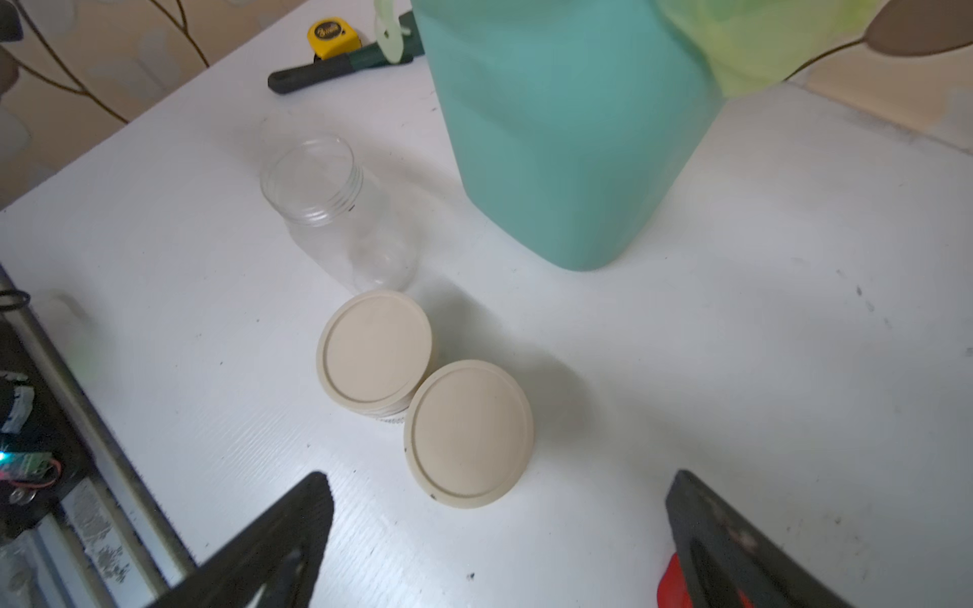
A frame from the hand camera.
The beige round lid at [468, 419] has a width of 8 centimeters.
